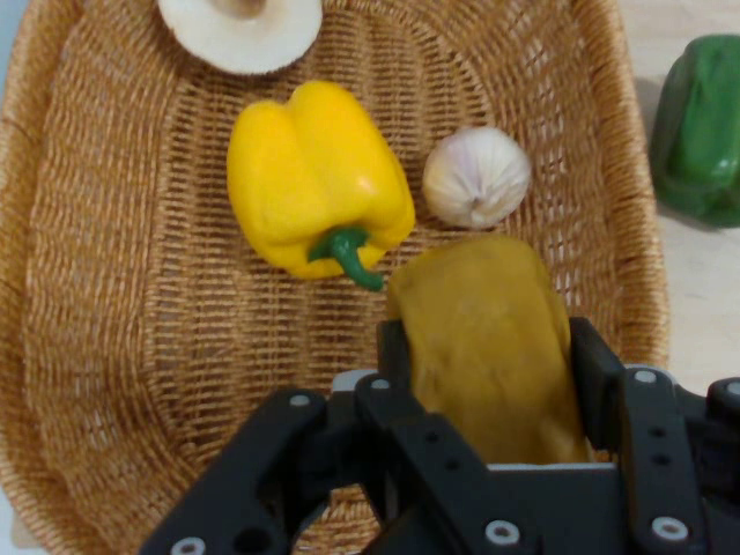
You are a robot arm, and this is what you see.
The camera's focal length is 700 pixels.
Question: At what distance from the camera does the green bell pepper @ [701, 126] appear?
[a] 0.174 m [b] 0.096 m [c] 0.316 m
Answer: c

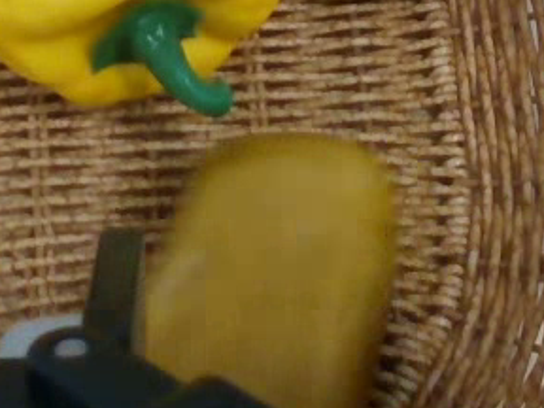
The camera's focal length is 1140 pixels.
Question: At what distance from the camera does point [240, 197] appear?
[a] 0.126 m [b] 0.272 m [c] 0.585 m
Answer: b

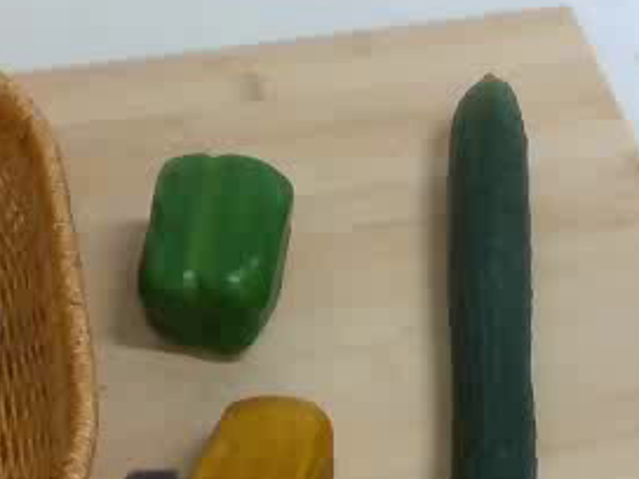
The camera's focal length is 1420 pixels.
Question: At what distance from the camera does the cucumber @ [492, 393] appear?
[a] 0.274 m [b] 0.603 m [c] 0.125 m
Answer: b

